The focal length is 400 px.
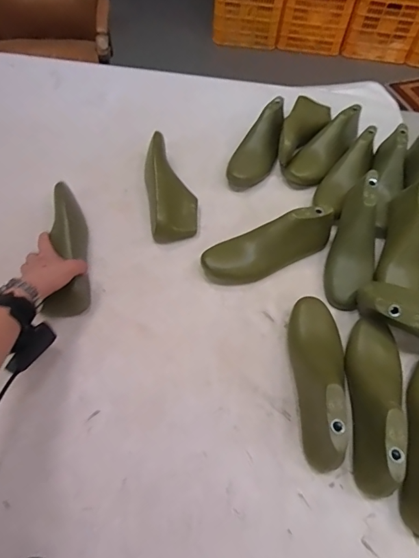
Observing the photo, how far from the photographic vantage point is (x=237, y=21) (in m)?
2.438

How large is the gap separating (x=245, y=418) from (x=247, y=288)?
0.691 feet

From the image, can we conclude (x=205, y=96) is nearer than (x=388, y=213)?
No

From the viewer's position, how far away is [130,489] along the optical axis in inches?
19.61

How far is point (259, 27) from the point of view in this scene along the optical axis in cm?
248.4

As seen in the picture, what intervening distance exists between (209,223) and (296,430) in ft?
1.245

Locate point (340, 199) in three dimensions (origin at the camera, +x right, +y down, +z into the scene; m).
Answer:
(0.248, -0.151, 0.759)

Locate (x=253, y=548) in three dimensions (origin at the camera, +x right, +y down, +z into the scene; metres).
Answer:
(0.051, 0.314, 0.466)

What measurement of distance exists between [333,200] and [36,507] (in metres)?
0.679

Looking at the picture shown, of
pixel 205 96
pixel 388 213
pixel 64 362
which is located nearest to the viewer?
pixel 64 362

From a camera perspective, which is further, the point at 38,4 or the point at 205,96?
the point at 38,4

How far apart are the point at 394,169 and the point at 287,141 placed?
0.207 metres

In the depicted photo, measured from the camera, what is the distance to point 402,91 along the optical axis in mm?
1367

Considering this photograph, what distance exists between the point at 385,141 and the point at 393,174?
10.6 centimetres

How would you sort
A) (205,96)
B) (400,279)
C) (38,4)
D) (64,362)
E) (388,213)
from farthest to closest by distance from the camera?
(38,4)
(205,96)
(388,213)
(400,279)
(64,362)

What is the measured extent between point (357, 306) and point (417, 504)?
0.924ft

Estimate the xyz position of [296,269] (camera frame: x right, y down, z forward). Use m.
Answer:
(0.147, -0.017, 0.677)

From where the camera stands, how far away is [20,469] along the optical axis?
1.640ft

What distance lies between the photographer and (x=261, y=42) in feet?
8.303

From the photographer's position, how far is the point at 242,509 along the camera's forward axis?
490 millimetres

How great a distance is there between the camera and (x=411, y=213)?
0.647 m

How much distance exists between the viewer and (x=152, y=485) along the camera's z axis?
0.500m

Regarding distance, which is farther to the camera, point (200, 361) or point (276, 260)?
point (276, 260)
